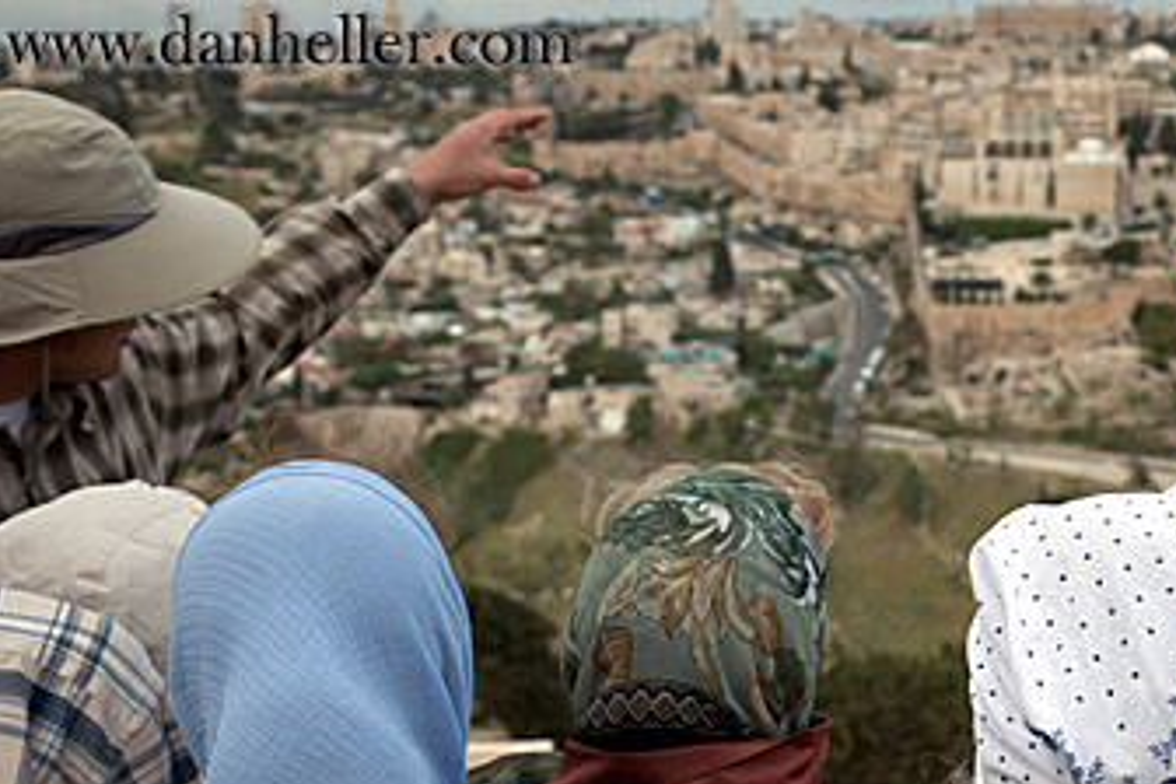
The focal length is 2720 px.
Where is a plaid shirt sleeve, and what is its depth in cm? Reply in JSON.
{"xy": [267, 313], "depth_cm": 317.8}
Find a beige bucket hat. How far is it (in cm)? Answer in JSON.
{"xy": [57, 222], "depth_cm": 272.1}
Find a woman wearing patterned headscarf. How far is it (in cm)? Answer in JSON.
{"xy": [736, 768], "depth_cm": 214.9}
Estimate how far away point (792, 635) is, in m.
2.174
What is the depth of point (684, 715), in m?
2.158
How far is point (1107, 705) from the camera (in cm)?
176.6
